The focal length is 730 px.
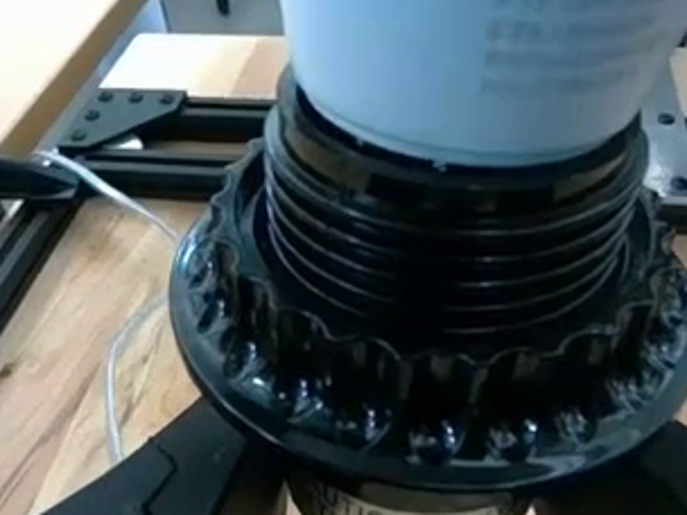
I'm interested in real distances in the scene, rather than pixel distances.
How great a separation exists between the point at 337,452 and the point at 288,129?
0.030 meters

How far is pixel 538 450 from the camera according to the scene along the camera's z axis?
0.216 ft

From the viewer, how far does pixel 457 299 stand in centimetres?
6.6

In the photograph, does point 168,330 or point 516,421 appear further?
point 168,330

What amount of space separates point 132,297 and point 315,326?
0.315m

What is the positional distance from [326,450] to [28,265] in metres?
0.353

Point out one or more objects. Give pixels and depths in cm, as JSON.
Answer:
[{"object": "black socket", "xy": [435, 328], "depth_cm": 6.7}]

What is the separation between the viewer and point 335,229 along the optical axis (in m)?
0.066

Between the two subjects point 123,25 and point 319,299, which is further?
point 123,25

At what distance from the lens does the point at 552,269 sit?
0.066 metres

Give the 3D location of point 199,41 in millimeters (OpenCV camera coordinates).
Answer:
(-105, -158, 533)

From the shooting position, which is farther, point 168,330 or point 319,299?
point 168,330

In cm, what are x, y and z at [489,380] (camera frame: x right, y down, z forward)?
(1.3, 1.1, 6.6)

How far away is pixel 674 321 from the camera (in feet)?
0.247

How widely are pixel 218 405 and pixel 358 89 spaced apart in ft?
0.107

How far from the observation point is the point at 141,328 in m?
0.350

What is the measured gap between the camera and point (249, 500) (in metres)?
0.071

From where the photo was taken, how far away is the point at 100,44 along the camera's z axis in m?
0.559
